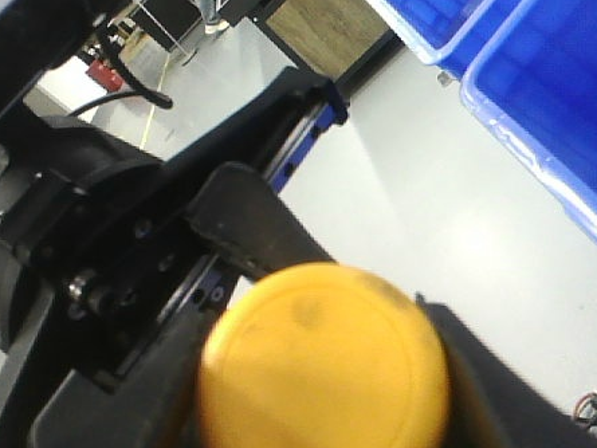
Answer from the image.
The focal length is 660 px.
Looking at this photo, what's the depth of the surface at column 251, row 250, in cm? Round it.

17 centimetres

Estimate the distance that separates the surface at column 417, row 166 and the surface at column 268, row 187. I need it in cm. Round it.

215 centimetres

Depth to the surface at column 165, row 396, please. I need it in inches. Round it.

3 inches

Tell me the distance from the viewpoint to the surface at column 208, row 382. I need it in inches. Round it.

4 inches

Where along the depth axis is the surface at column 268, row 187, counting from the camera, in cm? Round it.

18 centimetres

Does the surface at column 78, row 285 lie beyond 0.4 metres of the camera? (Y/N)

N

